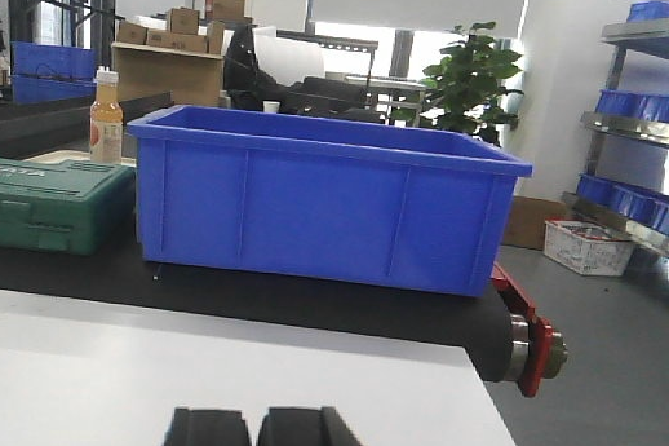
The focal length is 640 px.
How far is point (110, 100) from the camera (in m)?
1.251
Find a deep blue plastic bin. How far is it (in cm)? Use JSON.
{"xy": [319, 204], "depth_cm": 78.0}
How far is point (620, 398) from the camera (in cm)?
229.7
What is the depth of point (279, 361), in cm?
68.6
